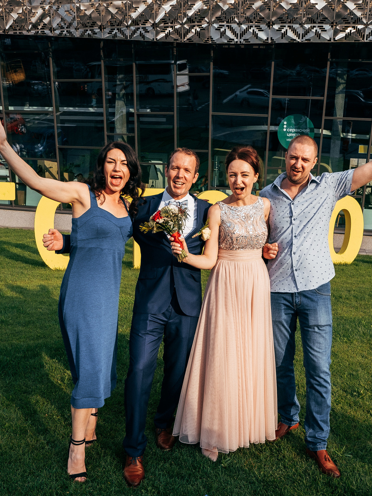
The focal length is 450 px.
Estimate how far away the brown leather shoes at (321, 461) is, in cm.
256.6
